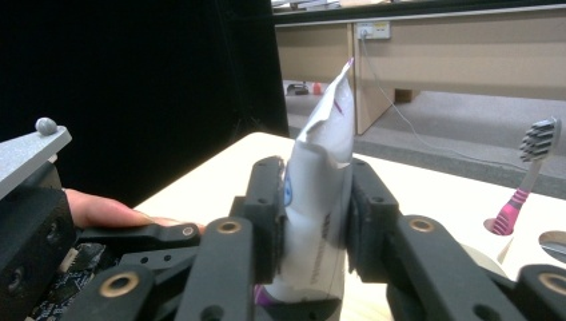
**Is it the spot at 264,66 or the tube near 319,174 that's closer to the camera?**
The tube near 319,174

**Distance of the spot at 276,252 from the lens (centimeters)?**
8.4 centimeters

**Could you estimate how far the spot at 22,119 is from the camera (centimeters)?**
92.0 centimeters

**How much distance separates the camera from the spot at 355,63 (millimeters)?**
1561 millimeters

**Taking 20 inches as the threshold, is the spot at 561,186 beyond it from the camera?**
Yes

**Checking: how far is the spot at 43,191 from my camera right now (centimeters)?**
10.9 centimeters

